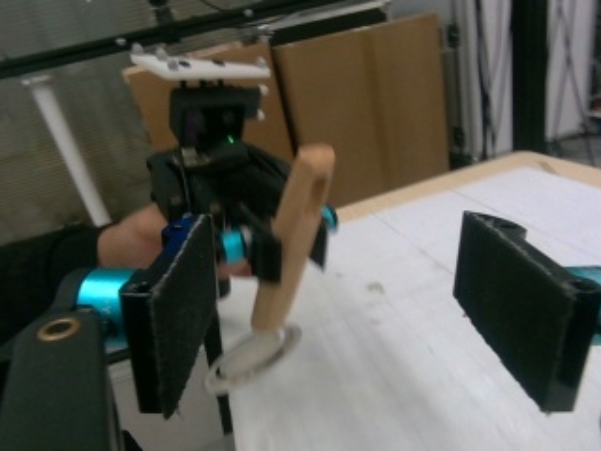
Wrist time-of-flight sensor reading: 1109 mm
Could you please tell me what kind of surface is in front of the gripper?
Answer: It is a white tabletop with a light wood-coloured edge along the far side.
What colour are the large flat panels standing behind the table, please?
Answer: Brown
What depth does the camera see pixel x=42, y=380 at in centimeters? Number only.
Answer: 5.1
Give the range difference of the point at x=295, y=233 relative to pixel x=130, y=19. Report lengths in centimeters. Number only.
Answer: -204.3
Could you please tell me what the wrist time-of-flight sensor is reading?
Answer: The wrist time-of-flight sensor is reading 1109 mm.
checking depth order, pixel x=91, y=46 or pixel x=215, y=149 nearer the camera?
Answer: pixel x=215, y=149
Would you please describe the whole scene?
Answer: A hand on the left is by a black gripping device that holds a tan, wooden-looking object near the edge of a white table. Two black gripper jaws frame the view in the foreground. Large brown panels, a pale pole and dark bars can be seen in the background.
